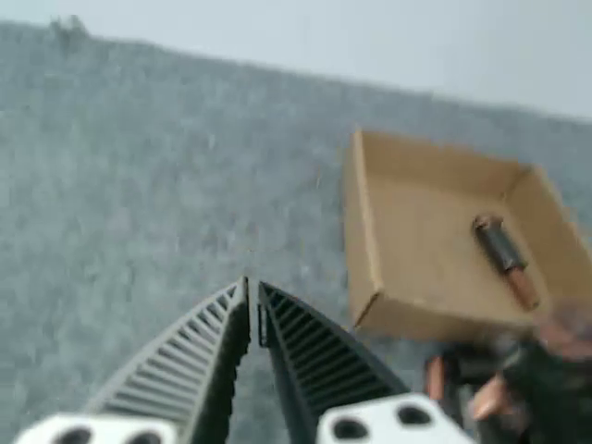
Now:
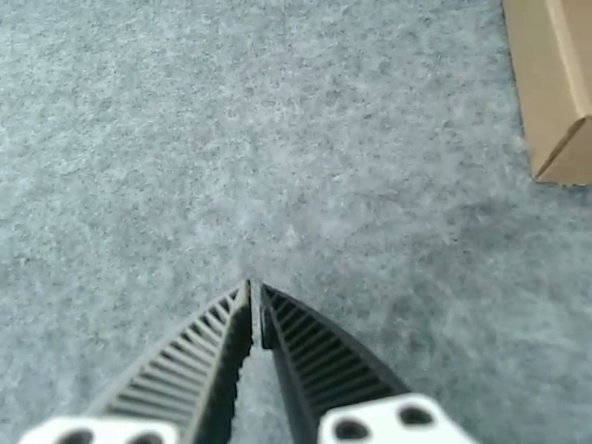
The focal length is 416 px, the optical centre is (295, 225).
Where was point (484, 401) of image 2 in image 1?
out of view
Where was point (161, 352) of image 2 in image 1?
on the gripper
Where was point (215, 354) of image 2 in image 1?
on the gripper
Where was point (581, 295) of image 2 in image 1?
hidden
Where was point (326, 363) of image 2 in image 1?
on the gripper
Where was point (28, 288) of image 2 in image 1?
out of view
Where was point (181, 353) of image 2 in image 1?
on the gripper
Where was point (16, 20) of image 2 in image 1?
out of view
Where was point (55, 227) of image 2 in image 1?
out of view
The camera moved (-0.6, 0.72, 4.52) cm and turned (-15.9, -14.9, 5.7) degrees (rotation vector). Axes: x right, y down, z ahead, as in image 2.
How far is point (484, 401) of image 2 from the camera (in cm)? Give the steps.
Match in image 1: out of view, so can't triangulate
Estimated depth ≈ 15.2 cm
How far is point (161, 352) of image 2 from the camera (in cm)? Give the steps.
Match in image 1: it moves with the camera, so can't triangulate
Estimated depth ≈ 9.9 cm
